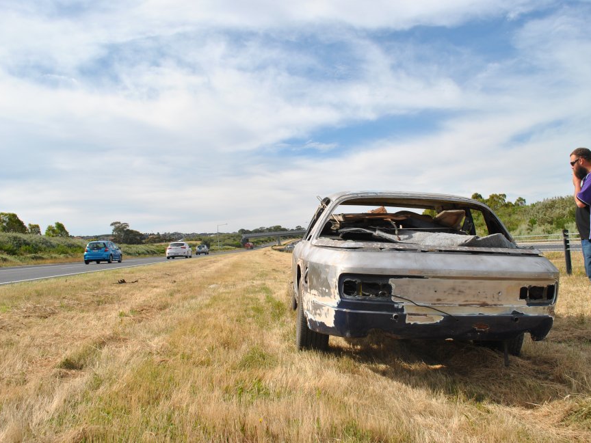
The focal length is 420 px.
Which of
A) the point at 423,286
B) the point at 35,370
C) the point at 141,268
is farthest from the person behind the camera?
the point at 141,268

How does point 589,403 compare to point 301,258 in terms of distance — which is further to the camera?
point 301,258

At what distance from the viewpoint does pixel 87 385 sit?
9.48ft

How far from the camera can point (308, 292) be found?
326 cm

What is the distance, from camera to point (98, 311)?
6.21 m

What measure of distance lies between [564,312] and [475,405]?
3.71 meters

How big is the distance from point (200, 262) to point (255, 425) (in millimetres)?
22282

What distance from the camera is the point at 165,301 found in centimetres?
697

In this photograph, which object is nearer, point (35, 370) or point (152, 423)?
point (152, 423)

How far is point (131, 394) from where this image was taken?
2.65 meters

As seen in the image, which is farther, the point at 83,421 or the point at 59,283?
the point at 59,283

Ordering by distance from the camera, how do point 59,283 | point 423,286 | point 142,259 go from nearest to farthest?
point 423,286 < point 59,283 < point 142,259

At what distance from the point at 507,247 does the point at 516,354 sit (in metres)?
0.98

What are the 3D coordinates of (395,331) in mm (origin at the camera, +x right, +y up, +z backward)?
(674, -738, -2789)

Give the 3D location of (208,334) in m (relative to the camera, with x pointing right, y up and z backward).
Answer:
(-0.88, -1.14, -4.22)

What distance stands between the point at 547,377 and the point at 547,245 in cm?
1917

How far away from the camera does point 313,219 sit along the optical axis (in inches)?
207

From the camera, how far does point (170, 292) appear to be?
819 centimetres

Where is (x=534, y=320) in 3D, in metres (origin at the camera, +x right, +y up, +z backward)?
(1.66, -0.69, -2.87)

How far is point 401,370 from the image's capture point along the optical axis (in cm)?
334

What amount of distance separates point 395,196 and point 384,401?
6.62 ft

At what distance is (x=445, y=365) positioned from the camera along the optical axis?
11.6 ft

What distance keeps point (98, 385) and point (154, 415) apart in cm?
85
